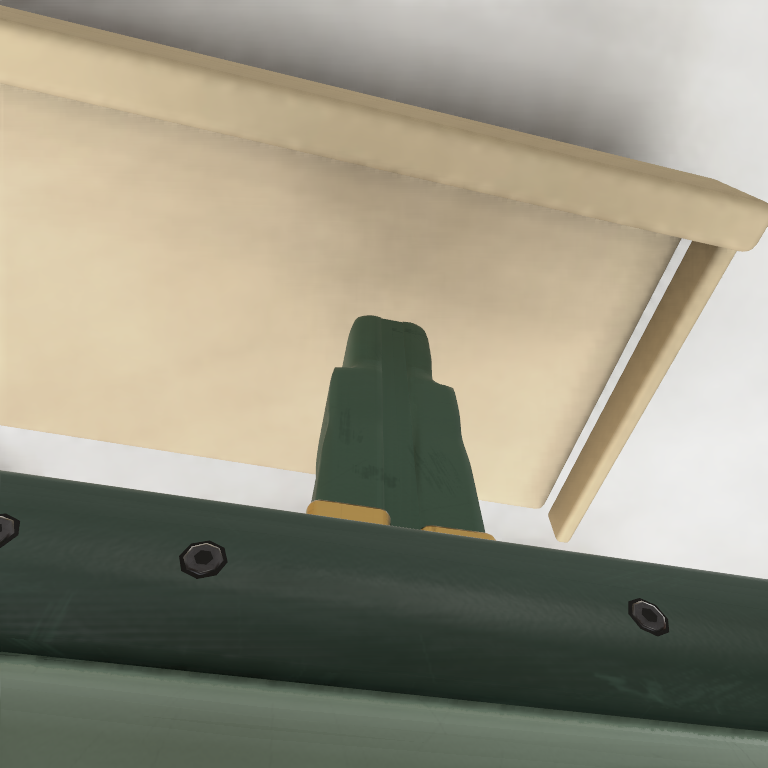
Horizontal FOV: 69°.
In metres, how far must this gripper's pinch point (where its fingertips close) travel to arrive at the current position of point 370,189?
0.05

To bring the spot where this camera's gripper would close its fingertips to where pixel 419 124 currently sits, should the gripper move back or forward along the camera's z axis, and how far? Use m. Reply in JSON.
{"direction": "back", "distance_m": 0.025}

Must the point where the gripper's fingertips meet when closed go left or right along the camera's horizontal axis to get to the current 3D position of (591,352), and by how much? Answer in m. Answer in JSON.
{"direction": "right", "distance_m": 0.074}

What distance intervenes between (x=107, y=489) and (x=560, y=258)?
154 millimetres

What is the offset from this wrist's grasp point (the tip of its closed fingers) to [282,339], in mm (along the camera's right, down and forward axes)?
(-35, -6, 40)

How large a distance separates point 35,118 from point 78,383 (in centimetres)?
8.9

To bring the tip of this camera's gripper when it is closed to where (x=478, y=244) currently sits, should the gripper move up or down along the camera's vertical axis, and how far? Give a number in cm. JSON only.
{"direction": "up", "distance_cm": 3.5}

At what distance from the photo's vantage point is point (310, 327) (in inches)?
7.49

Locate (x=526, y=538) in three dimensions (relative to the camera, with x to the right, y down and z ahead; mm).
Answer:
(82, 89, 318)

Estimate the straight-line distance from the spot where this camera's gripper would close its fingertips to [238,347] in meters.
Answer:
0.07

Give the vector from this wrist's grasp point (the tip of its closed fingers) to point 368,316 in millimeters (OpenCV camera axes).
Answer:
(-4, -8, -8)

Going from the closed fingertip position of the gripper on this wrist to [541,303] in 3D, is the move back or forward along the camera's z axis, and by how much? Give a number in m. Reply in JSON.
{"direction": "forward", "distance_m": 0.034}

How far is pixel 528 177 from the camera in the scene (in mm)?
133

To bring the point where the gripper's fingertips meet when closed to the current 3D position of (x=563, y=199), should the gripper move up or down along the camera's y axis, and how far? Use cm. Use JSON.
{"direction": "up", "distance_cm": 3.6}

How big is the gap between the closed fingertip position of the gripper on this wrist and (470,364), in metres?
0.06

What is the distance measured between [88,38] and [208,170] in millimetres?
46

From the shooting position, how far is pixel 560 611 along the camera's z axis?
0.202 ft

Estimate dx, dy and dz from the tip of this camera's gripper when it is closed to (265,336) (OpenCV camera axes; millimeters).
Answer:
(-41, -7, 40)

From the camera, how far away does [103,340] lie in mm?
192

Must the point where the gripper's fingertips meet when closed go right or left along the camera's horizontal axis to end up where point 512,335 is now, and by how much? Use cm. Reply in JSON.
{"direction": "right", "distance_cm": 4.5}
